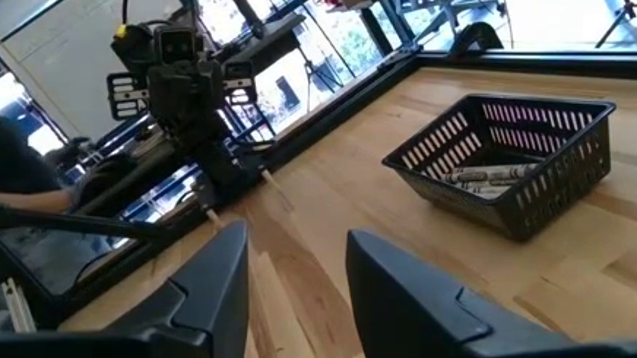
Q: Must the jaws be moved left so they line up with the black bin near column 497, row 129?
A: No
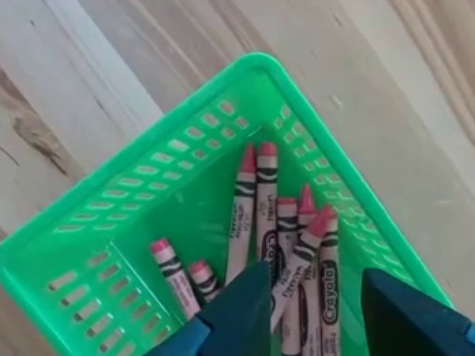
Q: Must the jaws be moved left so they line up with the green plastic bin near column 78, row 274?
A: Yes
